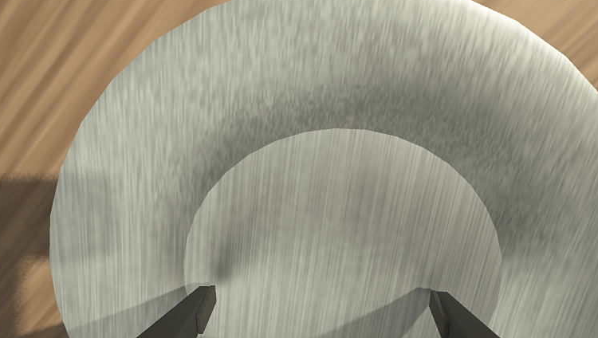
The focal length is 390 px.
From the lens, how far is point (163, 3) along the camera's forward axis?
0.447ft

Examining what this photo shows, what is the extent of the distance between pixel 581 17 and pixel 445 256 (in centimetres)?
9.6

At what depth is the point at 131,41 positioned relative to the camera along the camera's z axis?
141 mm

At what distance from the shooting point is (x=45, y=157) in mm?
157

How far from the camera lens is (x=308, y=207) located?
0.150 metres

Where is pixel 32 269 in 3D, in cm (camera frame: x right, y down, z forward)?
(-11.4, 4.3, 17.2)

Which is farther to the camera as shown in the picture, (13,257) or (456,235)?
(13,257)

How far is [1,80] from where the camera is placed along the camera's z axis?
0.149 m

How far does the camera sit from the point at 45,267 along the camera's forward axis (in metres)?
0.172

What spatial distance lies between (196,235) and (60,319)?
0.263 feet

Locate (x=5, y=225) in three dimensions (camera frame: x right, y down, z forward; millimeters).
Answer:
(-121, 24, 167)

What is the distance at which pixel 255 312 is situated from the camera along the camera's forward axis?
0.166 meters

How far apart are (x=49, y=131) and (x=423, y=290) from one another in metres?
0.159

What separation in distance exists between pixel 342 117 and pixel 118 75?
0.076 meters

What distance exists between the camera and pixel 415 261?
0.503 ft

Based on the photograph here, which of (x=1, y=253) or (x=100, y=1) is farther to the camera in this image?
(x=1, y=253)

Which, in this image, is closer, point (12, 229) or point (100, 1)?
point (100, 1)
